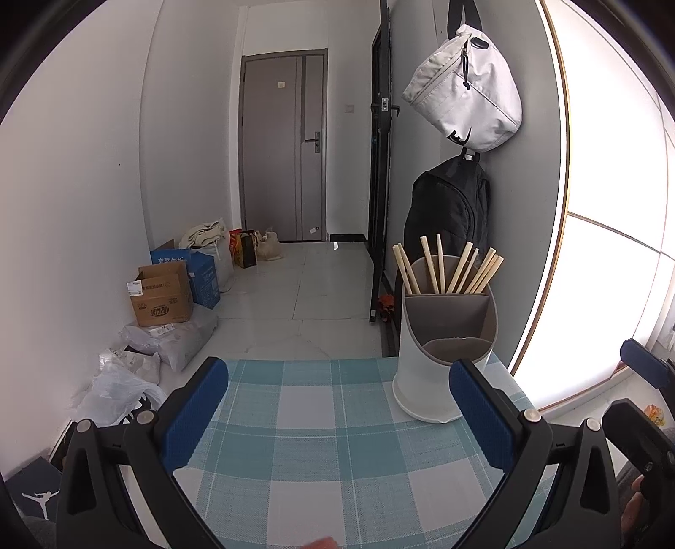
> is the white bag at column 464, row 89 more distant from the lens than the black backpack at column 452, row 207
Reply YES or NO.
NO.
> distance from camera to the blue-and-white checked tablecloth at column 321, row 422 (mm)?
The blue-and-white checked tablecloth at column 321, row 422 lies at roughly 278 millimetres from the camera.
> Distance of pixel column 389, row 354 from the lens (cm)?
In camera coordinates, pixel column 389, row 354 has a depth of 100.7 centimetres.
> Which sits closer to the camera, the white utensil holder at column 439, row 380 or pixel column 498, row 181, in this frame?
The white utensil holder at column 439, row 380 and pixel column 498, row 181 differ in depth, and the closer of them is the white utensil holder at column 439, row 380.
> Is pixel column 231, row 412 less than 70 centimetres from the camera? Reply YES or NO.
YES.
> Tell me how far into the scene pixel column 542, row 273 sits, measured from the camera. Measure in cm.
In this image, the depth of pixel column 542, row 273 is roughly 33.9 centimetres.
